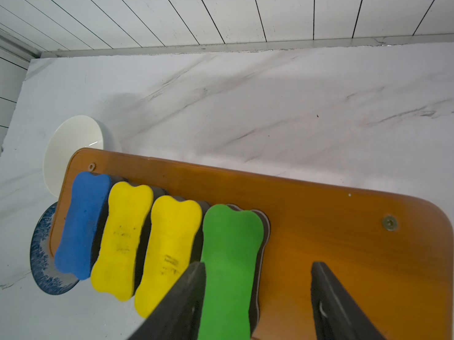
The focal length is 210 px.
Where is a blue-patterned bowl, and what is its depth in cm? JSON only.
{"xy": [55, 283], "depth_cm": 29.7}
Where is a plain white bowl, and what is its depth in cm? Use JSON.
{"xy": [77, 133], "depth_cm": 32.7}
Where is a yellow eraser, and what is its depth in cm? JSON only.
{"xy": [131, 199], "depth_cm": 14.7}
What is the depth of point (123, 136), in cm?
37.8
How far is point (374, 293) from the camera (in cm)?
11.7
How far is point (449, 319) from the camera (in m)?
0.107
